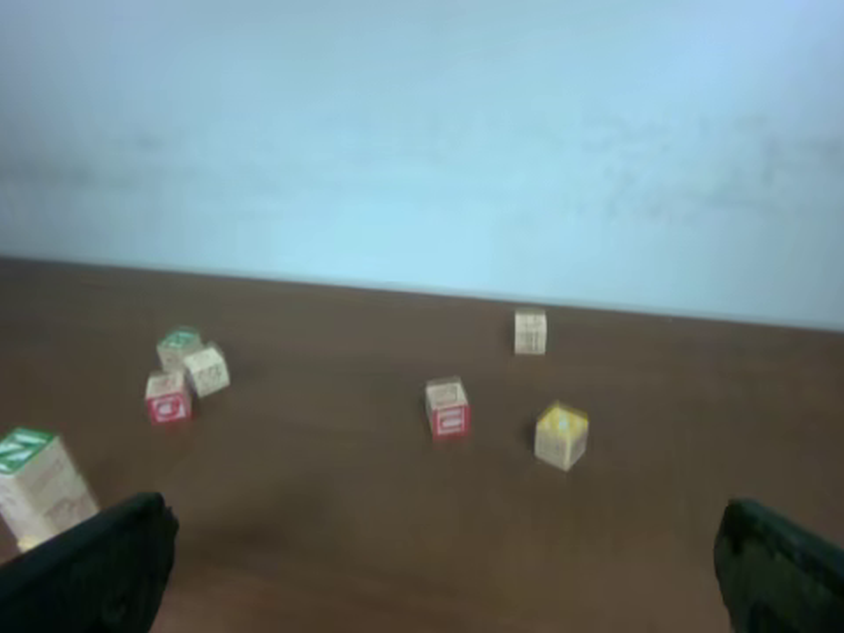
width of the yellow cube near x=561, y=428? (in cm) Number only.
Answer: 4.0
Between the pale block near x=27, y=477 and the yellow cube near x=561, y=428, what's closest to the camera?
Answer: pale block
